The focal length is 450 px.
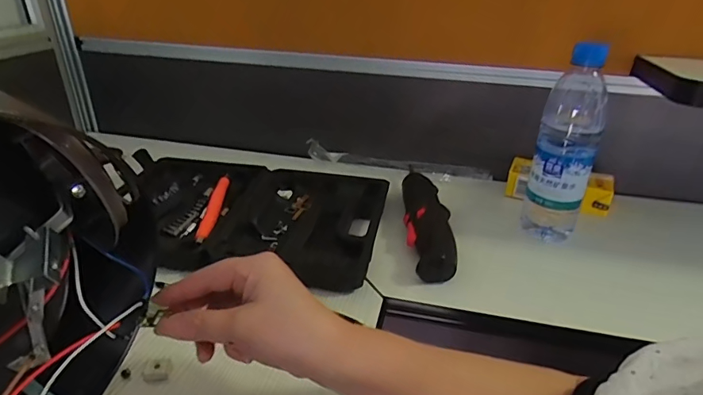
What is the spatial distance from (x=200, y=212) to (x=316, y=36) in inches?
17.51

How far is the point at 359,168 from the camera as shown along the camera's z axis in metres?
0.710

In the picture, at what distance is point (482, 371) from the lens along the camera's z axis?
0.332 m

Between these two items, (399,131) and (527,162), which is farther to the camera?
(399,131)

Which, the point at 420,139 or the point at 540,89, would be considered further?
the point at 420,139

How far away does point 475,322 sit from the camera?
0.440 metres

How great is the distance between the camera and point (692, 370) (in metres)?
0.283

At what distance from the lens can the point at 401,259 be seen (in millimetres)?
498

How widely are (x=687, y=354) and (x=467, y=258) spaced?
0.252m

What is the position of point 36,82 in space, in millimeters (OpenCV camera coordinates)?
(-507, -186, 736)

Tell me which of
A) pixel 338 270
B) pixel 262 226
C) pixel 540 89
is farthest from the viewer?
pixel 540 89

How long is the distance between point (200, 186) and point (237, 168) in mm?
57

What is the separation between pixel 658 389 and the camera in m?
0.282

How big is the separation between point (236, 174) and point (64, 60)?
1.293 feet

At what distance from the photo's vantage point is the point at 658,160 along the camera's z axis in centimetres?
58.7

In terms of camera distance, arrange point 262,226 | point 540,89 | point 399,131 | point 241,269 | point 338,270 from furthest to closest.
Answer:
point 399,131 > point 540,89 > point 262,226 > point 338,270 > point 241,269

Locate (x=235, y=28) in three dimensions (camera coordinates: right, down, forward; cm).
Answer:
(-23.8, -34.5, 92.6)

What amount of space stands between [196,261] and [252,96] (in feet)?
1.184

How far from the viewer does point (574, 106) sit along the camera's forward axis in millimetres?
499

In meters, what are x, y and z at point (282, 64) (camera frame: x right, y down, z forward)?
(-0.103, -0.200, 0.682)

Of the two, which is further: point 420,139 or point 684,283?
point 420,139

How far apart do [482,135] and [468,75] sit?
113 mm

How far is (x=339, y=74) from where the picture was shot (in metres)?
0.662
